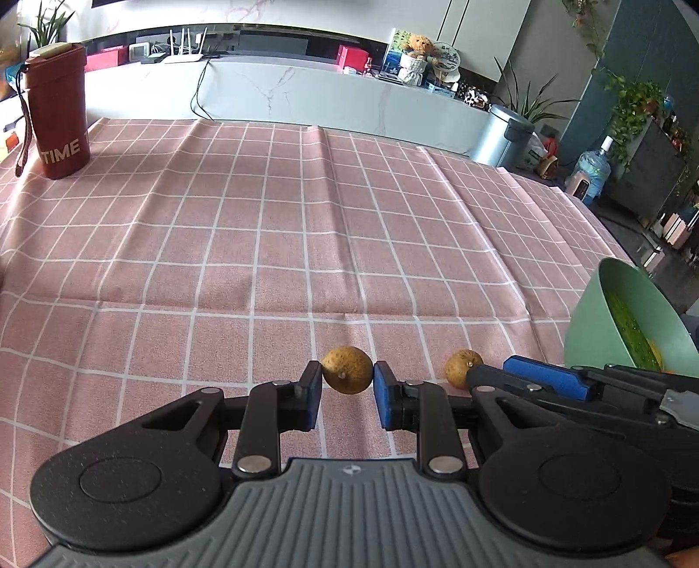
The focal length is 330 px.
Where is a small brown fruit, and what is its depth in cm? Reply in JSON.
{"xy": [348, 367], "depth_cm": 14.3}
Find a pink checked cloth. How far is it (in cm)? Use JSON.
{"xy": [205, 253], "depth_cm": 22.8}
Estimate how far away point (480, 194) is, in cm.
41.8
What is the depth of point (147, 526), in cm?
3.5
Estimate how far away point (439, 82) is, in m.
1.490
